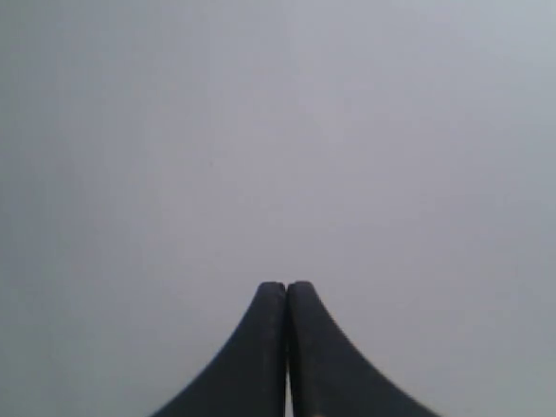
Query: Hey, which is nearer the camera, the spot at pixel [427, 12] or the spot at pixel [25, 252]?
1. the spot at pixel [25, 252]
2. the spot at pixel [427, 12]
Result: 2. the spot at pixel [427, 12]
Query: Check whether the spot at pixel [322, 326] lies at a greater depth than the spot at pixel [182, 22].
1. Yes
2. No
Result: 2. No
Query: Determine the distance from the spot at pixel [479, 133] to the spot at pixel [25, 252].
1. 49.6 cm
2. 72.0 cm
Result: 2. 72.0 cm
